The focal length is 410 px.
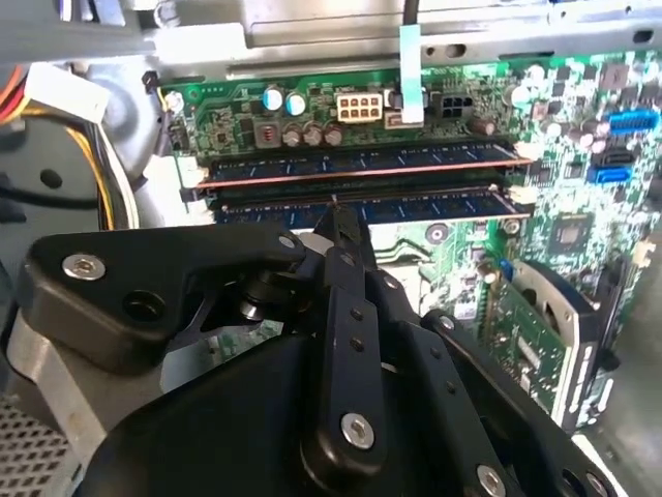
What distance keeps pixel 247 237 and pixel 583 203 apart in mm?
186

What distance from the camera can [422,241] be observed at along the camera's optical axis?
0.703 ft

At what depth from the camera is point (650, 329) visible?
230mm

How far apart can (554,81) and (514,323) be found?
0.373 ft

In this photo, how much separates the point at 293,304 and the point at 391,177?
0.098m

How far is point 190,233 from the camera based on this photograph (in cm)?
9.1

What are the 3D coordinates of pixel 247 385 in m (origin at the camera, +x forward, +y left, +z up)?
(0.069, 0.014, -0.023)

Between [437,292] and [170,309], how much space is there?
0.596 feet

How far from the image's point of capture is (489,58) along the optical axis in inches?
7.24

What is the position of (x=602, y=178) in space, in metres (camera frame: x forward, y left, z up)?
(0.195, -0.131, 0.033)

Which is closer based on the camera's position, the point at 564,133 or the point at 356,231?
the point at 356,231

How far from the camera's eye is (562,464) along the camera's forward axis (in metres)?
0.079

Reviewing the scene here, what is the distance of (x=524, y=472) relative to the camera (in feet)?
0.267

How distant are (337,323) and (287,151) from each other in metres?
0.117

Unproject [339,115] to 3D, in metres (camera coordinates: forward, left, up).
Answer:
(0.171, -0.004, 0.055)

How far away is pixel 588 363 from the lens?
0.165 meters

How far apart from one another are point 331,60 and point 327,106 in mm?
23

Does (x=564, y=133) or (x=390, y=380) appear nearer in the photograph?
(x=390, y=380)

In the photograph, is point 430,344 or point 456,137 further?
point 456,137

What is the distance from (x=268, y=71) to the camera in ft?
0.591

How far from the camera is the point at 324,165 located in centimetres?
17.0

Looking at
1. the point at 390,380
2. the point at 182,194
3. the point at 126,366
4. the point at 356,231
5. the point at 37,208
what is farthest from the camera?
the point at 37,208

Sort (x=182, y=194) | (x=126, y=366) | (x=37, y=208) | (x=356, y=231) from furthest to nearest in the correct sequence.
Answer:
(x=37, y=208), (x=182, y=194), (x=356, y=231), (x=126, y=366)
